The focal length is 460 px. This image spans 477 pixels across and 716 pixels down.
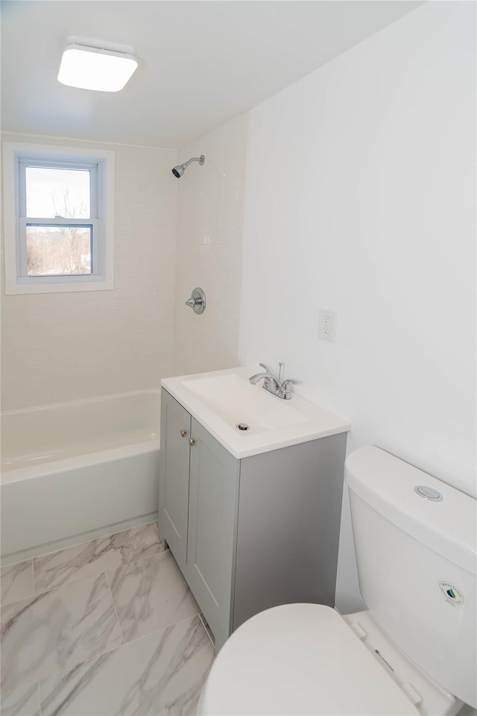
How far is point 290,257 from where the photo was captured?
79.9 inches

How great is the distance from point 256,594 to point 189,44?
191cm

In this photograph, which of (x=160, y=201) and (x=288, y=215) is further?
(x=160, y=201)

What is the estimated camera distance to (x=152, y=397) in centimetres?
344

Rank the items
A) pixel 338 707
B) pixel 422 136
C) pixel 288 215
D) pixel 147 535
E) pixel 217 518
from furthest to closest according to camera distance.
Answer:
pixel 147 535 > pixel 288 215 > pixel 217 518 > pixel 422 136 > pixel 338 707

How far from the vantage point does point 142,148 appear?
3.08m

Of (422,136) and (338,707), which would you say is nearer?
(338,707)

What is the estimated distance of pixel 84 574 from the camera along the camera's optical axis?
215 cm

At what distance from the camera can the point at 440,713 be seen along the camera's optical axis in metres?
1.12

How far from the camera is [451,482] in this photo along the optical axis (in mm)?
1343

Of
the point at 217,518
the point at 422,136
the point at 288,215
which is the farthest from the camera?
the point at 288,215

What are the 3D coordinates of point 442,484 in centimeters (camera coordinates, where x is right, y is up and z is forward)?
(58, -36, 131)

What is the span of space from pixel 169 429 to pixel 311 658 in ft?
3.82

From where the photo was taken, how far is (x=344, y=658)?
1.19m

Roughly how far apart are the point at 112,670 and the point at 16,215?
252 cm

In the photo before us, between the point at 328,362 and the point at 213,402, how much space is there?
60 cm

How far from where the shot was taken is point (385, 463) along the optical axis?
1418 millimetres

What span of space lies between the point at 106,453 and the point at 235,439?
1108 mm

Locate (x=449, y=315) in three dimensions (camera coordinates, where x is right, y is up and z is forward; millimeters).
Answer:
(601, 122, 1310)

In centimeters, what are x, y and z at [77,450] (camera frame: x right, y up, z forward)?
(-109, -62, 312)

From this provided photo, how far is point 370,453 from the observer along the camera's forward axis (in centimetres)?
149

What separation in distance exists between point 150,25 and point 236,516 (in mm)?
1584

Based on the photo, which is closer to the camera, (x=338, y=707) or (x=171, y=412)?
(x=338, y=707)
